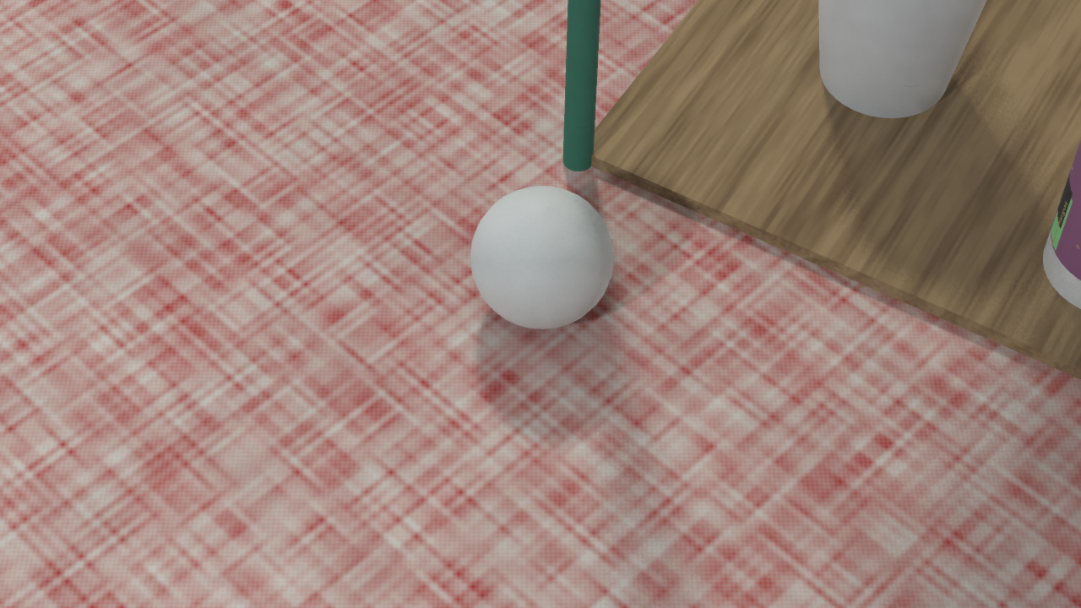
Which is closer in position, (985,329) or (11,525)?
(11,525)

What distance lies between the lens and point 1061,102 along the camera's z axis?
2.751 feet

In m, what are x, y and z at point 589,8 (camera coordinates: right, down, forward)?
(0.019, -0.116, 0.745)

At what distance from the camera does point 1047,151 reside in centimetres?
82.0

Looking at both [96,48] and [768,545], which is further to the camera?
[96,48]

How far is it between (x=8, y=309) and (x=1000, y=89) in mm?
438

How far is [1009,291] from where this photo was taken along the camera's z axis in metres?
0.770

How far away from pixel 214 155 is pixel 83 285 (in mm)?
86

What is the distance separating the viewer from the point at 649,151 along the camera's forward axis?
817 millimetres

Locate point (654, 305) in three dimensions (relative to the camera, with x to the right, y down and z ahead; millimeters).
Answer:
(46, 1, 772)

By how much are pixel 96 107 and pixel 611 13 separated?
238 mm

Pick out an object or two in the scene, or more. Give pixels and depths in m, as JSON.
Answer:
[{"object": "ball", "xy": [541, 257], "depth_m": 0.721}]

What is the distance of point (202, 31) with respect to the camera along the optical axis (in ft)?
2.855

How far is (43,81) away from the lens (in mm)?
849

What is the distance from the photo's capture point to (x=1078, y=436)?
73.3 centimetres

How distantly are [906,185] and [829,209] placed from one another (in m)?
0.037

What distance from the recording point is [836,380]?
749 millimetres

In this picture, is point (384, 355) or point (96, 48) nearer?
point (384, 355)
